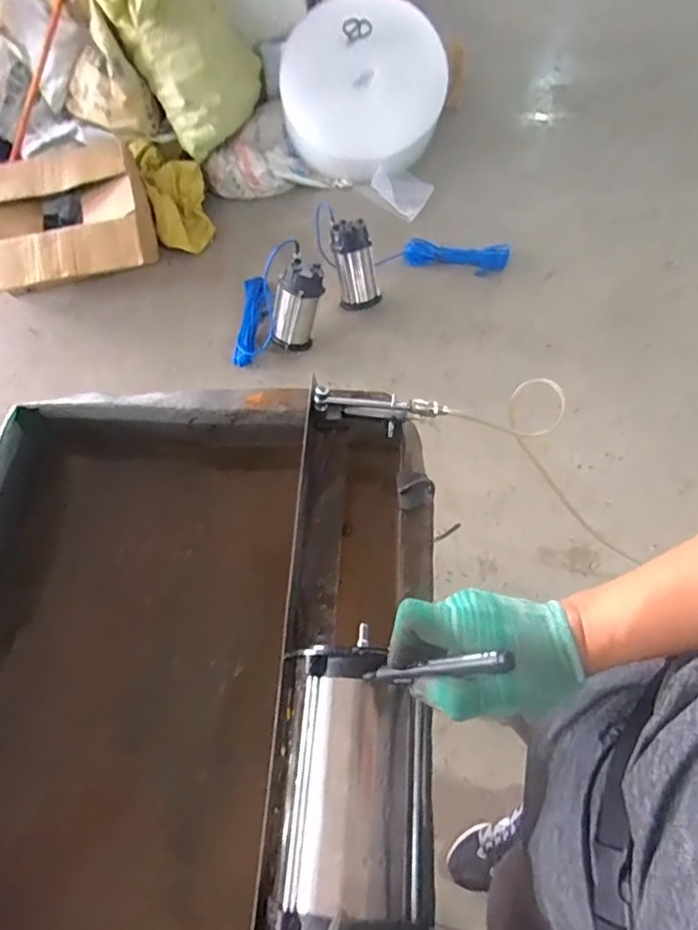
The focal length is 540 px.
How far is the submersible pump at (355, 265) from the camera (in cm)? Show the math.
Edges: (346, 220), (362, 309)
Physical size across the view ≈ 28.8 cm
Size in the image = √((362 − 346)² + (309 − 220)²) = 90 px
Distance from the camera = focal length × physical size ÷ size in the image = 540 × 28.8 ÷ 90 = 172.8 cm
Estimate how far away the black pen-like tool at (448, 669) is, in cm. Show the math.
Edges: (363, 678), (514, 661)
Physical size across the view ≈ 11.0 cm
Size in the image = √((514 − 363)² + (678 − 661)²) = 152 px
Distance from the camera = focal length × physical size ÷ size in the image = 540 × 11.0 ÷ 152 = 39.1 cm
